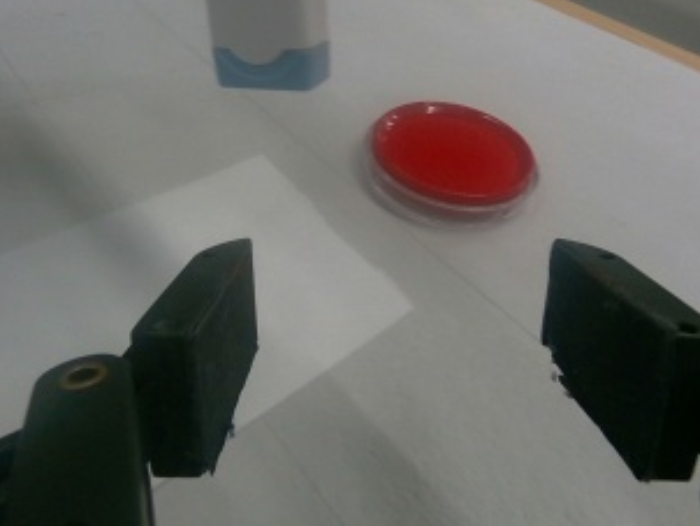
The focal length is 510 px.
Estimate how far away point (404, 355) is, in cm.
16.6
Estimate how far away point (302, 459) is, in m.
0.139
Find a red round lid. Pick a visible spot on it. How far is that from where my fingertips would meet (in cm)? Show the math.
Where the fingertips would meet: pixel (395, 276), depth ≈ 11.2 cm
Red round lid: pixel (450, 151), depth ≈ 22.9 cm
Ahead = object depth - fingertip depth = 22.9 - 11.2 = 11.7 cm
Right of the fingertips ≈ 3.4 cm
Down from the fingertips ≈ -5.0 cm
Total distance = √(ahead² + right² + down²) = √(11.7² + 3.4² + (-5.0)²) = 13.2 cm
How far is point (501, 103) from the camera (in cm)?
29.2
